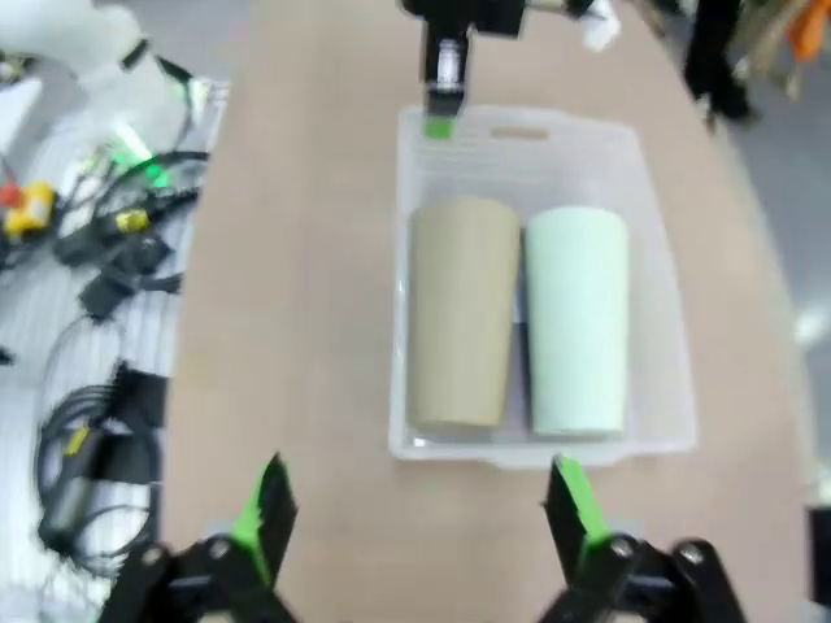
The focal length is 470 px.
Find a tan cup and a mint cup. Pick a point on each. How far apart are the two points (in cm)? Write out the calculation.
Tan cup: pixel (461, 312), depth ≈ 30.3 cm
Mint cup: pixel (574, 317), depth ≈ 31.1 cm
Offset in the image plane ≈ 7.9 cm
Depth offset = 31.1 − 30.3 = 0.8 cm
Total distance = √(offset in the image plane² + depth offset²) = √(7.9² + 0.8²) = 7.9 cm
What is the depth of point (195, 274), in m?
0.397
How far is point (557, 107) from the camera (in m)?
0.474
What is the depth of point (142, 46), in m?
0.459
